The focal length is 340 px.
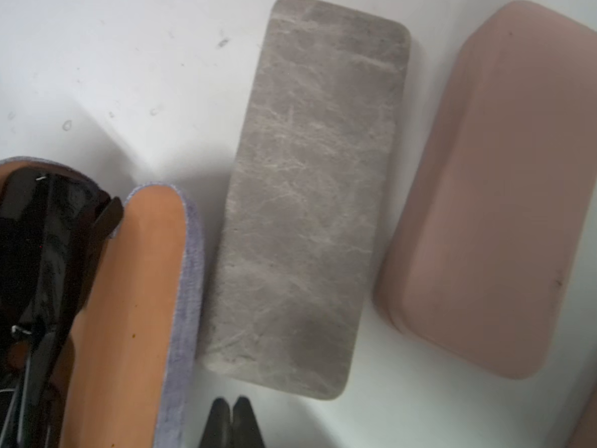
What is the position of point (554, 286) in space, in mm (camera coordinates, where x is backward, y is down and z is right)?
(-178, 26, 109)

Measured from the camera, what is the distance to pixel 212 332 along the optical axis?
13.3cm

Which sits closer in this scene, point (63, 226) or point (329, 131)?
point (63, 226)

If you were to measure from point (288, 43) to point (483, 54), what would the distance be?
9.6 centimetres

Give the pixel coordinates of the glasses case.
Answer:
(160, 341)

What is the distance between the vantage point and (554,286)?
17.8cm

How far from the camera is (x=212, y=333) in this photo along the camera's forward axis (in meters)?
0.133

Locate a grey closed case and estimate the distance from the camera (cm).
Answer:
(307,193), 14.9 cm

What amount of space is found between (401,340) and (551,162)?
0.337ft

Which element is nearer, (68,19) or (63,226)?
(63,226)

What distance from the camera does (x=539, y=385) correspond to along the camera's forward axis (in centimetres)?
20.7

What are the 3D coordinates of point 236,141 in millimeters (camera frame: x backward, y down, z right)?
(-175, -40, -34)

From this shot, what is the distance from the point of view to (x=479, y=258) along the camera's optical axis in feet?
0.557

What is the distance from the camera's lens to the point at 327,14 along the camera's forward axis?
15.8 cm

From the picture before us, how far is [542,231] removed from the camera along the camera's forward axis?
0.178 m

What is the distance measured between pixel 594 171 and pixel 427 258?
0.089 meters

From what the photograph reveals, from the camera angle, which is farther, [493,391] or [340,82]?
[493,391]

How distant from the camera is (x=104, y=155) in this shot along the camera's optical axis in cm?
15.5

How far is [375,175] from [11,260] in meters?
0.147
